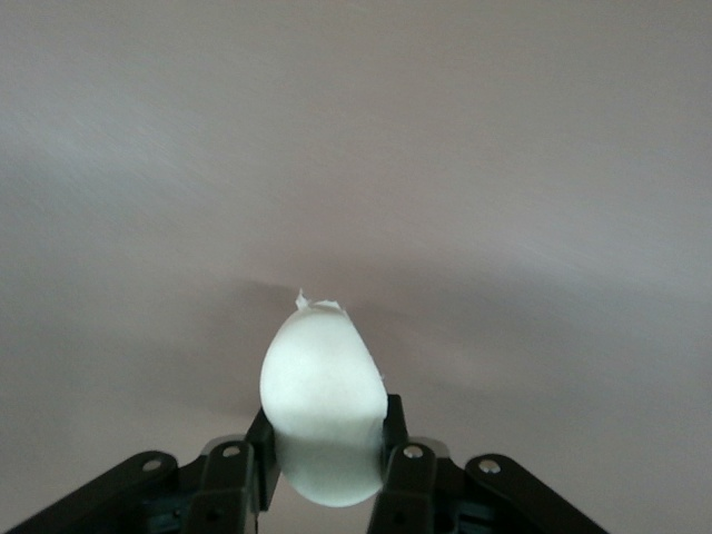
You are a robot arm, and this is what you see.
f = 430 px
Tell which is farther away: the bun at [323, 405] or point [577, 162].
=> Point [577, 162]
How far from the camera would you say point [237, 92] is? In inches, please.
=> 7.0 in
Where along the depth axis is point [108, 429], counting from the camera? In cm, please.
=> 18.7 cm
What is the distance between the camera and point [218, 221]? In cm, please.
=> 18.3 cm
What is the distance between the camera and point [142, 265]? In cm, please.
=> 18.2 cm
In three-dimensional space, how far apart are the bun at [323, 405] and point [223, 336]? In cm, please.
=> 7.3 cm
